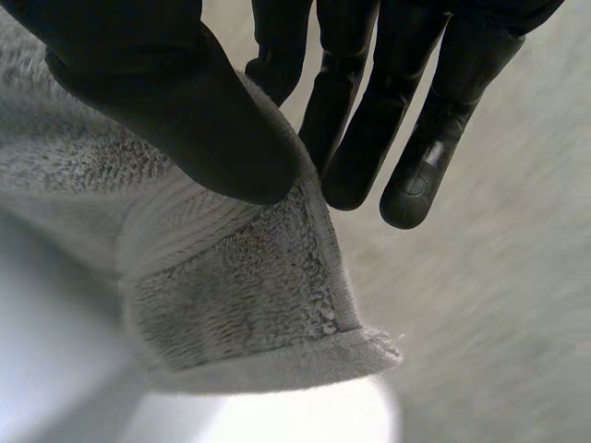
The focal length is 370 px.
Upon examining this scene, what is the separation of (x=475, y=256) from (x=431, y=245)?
0.222ft

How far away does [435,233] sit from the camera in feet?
1.899

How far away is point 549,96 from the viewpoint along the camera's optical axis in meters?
0.514

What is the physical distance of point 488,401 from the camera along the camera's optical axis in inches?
22.82

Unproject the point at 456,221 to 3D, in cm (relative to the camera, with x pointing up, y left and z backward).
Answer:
(-0.5, -25.9, -57.1)

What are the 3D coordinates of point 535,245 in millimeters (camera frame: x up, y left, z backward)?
(-42, -370, -549)

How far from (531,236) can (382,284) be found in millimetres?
236

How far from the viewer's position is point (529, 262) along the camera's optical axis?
55.3 centimetres

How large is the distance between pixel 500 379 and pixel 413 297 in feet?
0.611

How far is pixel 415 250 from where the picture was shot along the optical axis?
1.924 feet

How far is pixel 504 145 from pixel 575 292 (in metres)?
0.242

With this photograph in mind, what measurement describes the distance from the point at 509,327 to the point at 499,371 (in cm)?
7.4

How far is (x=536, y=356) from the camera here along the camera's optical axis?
559 mm

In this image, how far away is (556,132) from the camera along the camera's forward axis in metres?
0.521

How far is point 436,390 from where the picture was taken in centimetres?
60.0

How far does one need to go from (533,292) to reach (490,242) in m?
0.098

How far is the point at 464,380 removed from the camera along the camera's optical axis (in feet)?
1.923

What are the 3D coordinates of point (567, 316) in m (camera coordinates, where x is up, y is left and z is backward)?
(-0.147, -0.413, -0.541)
